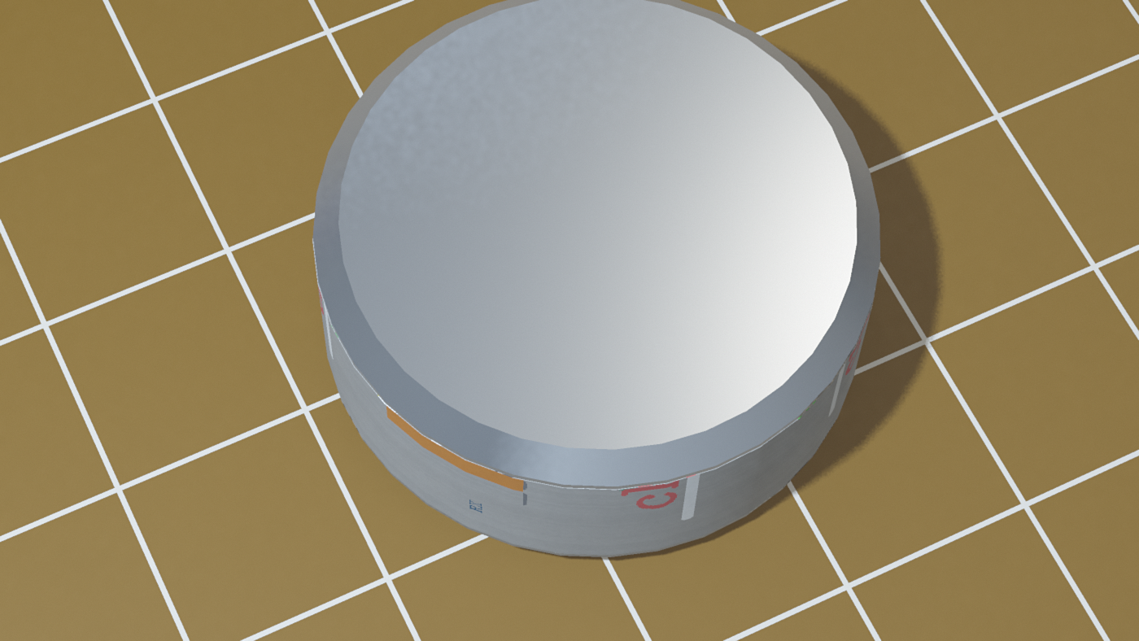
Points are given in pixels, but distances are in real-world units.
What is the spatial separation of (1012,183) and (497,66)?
3.61 inches

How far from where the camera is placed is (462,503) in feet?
1.338

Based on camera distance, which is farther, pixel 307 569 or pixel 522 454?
pixel 307 569

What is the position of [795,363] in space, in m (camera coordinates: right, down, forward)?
(0.033, 0.006, 0.395)

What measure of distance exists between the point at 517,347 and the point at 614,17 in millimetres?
59

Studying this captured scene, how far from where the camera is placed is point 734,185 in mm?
408

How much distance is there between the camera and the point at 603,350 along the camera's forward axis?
0.396 m

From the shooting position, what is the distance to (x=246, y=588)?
415mm

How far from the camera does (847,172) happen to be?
41.0cm

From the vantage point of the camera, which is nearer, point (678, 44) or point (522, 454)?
point (522, 454)

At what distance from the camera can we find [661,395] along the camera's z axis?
392 mm

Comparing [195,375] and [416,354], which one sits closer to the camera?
[416,354]

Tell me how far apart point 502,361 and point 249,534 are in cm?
5.4

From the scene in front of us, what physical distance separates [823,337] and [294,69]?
0.365 feet

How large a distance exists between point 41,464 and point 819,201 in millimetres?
127

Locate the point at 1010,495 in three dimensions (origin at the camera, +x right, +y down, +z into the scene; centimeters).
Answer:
(6.9, 2.7, 42.5)

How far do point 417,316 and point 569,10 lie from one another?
0.058 m

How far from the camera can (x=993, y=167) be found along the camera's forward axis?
0.451 m

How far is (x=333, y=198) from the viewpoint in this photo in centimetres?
40.7

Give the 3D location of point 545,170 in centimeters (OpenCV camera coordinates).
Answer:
(-0.4, -2.2, 40.9)

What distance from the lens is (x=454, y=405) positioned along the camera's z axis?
1.283 ft
